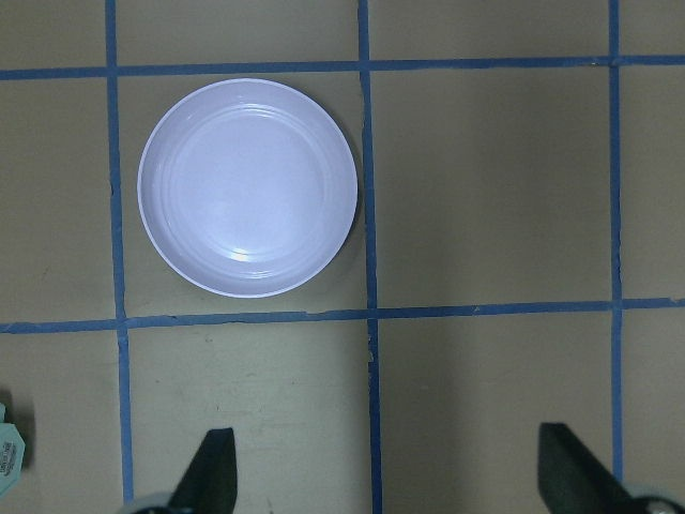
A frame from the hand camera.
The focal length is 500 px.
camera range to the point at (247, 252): 0.479 metres
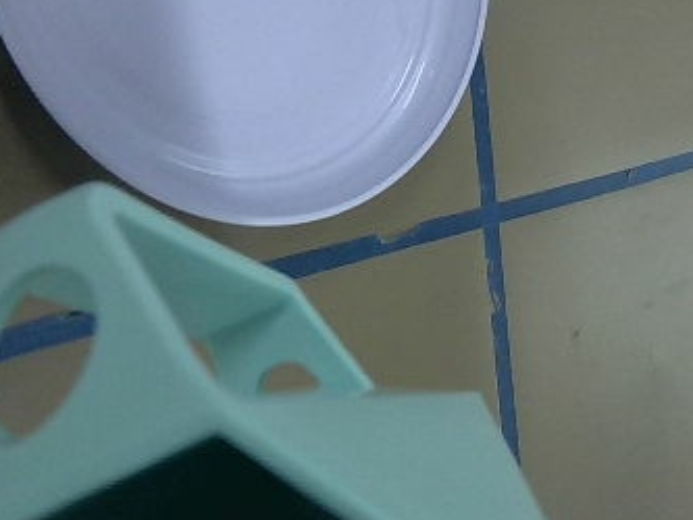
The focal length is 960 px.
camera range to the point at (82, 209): 0.128 metres
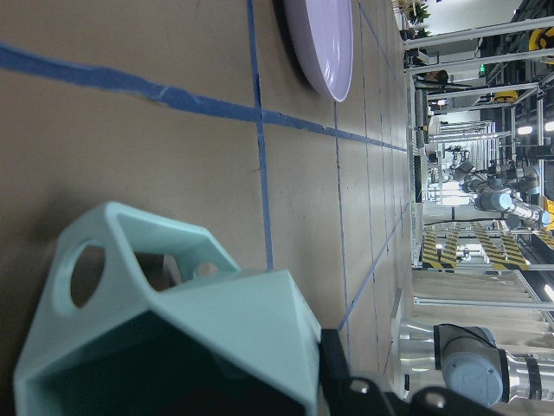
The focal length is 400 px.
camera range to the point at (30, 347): 0.112 metres
